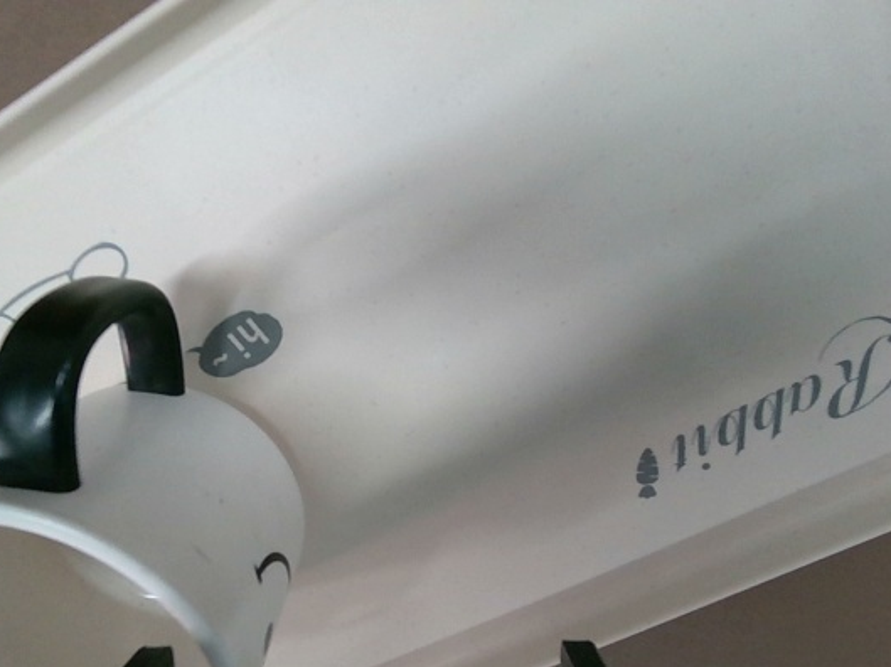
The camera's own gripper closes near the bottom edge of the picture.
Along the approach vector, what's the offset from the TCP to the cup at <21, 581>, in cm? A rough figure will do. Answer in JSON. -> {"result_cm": 2}
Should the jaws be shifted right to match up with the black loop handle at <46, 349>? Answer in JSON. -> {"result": false}
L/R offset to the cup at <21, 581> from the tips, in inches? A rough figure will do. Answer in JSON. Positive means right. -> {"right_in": -4}
